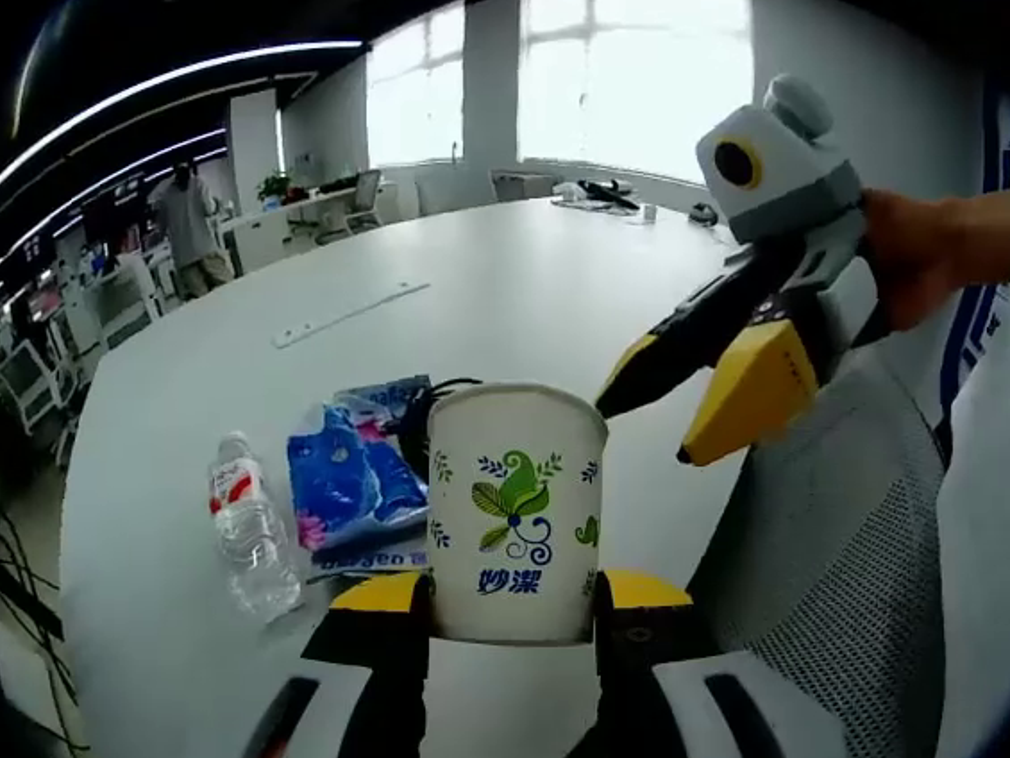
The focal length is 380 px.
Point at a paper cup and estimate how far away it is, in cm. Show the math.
Position in the image: (513, 447)
Edge pixels: (431, 512), (599, 515)
Size in pixels = √((599 - 431)² + (515 - 512)²) = 168 px
Real size ≈ 5.1 cm
Distance from the camera = focal length · real size / size in pixels = 380 · 5.1 / 168 = 11.5 cm
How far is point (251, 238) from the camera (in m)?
2.27
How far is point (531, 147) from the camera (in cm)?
247.0
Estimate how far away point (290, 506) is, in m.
0.27
